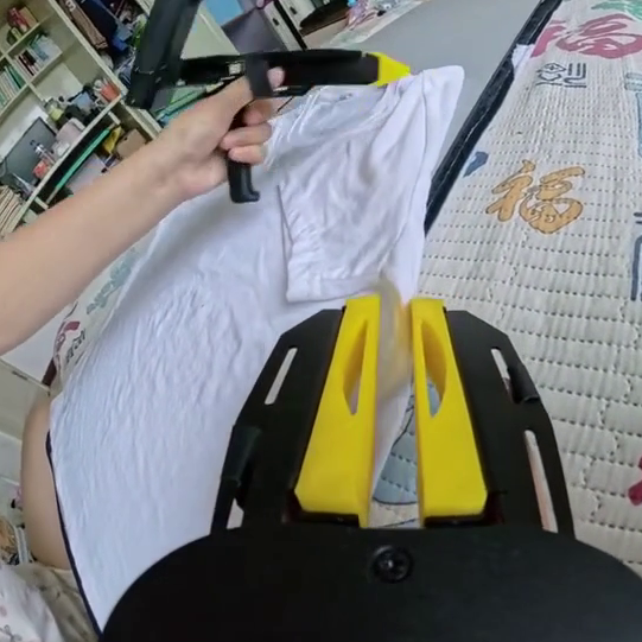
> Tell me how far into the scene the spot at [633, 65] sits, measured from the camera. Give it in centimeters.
Around 19.1 cm
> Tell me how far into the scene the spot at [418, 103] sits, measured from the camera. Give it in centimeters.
Around 29.4 cm
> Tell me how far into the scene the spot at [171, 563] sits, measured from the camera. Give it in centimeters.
Around 4.9 cm
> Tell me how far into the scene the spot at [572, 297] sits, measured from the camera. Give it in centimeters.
Around 15.4 cm
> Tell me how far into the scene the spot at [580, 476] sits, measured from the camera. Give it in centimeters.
Around 11.4 cm
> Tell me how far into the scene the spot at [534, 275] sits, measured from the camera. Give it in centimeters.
Around 17.4 cm
